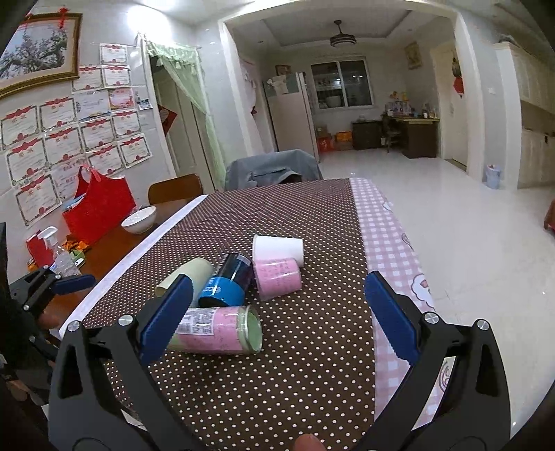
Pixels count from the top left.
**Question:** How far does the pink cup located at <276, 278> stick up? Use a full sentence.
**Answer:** In this pose, the height of the pink cup located at <276, 278> is 0.059 meters.

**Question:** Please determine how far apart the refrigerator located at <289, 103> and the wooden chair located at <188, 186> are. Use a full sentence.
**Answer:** The direct distance between the refrigerator located at <289, 103> and the wooden chair located at <188, 186> works out to 2.996 meters.

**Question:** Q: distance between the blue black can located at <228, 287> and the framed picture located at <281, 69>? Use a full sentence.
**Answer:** A straight line from the blue black can located at <228, 287> to the framed picture located at <281, 69> would be 4.119 meters long.

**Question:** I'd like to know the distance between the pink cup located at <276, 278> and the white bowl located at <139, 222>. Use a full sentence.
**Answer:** The 3D distance between the pink cup located at <276, 278> and the white bowl located at <139, 222> comes to 0.635 meters.

